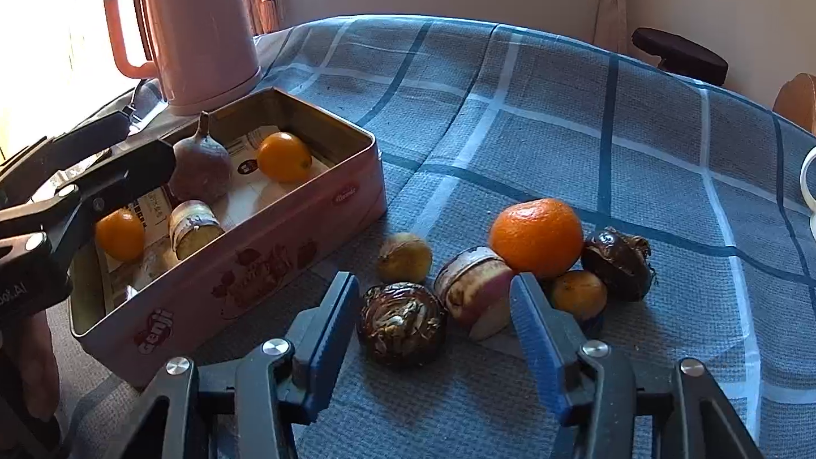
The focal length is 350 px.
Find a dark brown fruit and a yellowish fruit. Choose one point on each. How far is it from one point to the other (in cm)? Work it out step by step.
Dark brown fruit: pixel (400, 324), depth ≈ 12.7 cm
Yellowish fruit: pixel (404, 256), depth ≈ 16.1 cm
Difference across the image ≈ 2.1 cm
Depth difference = 16.1 − 12.7 = 3.4 cm
Straight-line distance = √(difference across the image² + depth difference²) = √(2.1² + 3.4²) = 4.0 cm
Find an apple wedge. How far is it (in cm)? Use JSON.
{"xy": [477, 292], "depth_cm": 13.5}
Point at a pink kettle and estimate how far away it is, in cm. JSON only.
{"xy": [197, 21], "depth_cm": 29.3}
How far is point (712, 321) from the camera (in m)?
0.138
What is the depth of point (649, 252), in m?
0.146
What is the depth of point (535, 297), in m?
0.099
